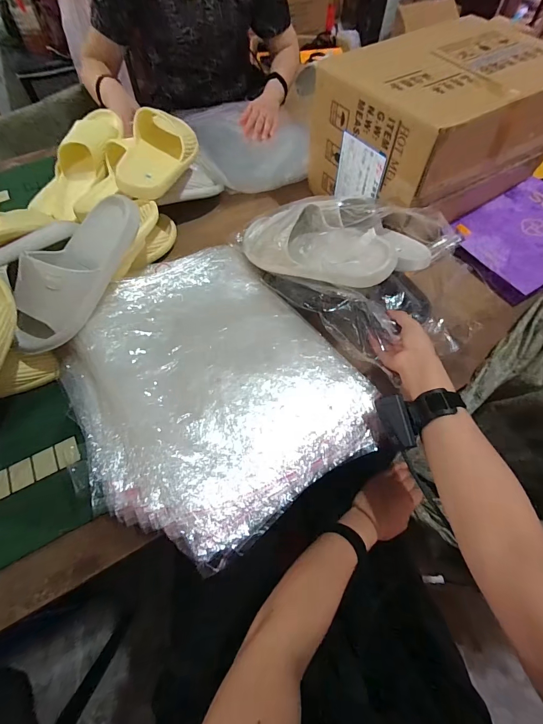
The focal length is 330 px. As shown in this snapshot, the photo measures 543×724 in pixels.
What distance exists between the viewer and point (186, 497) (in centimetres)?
37.3

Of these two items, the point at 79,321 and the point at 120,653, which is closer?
the point at 79,321

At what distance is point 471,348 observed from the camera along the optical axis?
56.1cm

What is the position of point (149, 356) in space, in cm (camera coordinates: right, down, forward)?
(-17.3, -0.8, 46.5)

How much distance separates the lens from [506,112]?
0.496 meters

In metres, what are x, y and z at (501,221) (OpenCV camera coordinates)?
(0.456, -0.277, 0.652)

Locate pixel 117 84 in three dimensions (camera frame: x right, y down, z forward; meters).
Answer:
(-0.354, -0.637, 0.755)

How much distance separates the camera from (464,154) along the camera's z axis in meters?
0.509

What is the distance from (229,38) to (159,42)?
0.179 metres

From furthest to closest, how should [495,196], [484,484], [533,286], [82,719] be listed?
1. [82,719]
2. [495,196]
3. [533,286]
4. [484,484]

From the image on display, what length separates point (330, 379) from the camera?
484mm

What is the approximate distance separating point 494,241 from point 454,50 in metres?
0.333

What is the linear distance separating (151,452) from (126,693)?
817 millimetres

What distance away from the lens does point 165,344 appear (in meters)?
0.482

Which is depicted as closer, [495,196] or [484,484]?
[484,484]

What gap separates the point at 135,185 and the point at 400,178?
1.421 ft

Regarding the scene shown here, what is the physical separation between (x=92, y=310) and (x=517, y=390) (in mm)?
693

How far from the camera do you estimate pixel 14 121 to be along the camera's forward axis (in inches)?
33.82

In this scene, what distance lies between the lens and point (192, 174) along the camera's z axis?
0.673 metres

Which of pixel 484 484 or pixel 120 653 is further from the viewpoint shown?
pixel 120 653

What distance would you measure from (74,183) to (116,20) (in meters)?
0.495

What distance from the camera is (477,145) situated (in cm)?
51.6

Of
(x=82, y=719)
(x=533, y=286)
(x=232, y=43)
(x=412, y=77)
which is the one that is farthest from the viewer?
(x=232, y=43)
